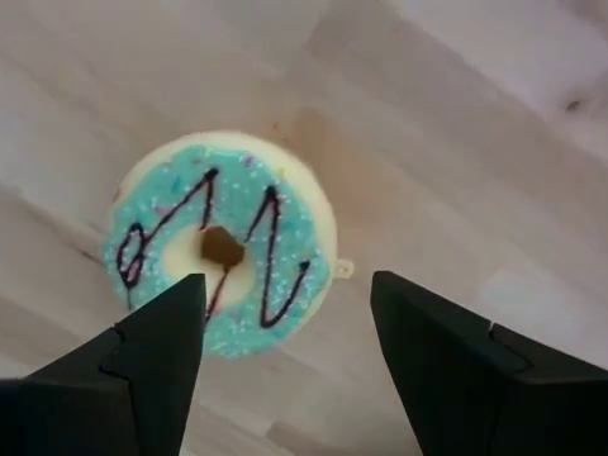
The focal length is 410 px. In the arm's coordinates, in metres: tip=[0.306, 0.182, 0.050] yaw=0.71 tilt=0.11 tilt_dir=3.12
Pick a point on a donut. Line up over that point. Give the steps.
Donut: pixel (219, 194)
Going straight down, the gripper lands at: (298, 259)
Error right in the picture ≈ -0.025 m
Error up in the picture ≈ 0.022 m
Picture right, in the arm's axes = (cos(yaw), sin(yaw)) = (cos(0.71), sin(0.71)) = (0.758, 0.652)
Picture up, in the arm's axes = (-sin(yaw), cos(yaw)) = (-0.652, 0.758)
Move = error right × picture right + error up × picture up = -0.025 × (0.758, 0.652) + 0.022 × (-0.652, 0.758) = (-0.033, 0.000) m
Goal = tip + move = (0.306, 0.182) + (-0.033, 0.000) = (0.273, 0.182) m
Length of the move = √((-0.033)² + 0.000²) = 0.033 m
Already lined up (within 0.02 m)? 0.033 ≥ 0.02, so no
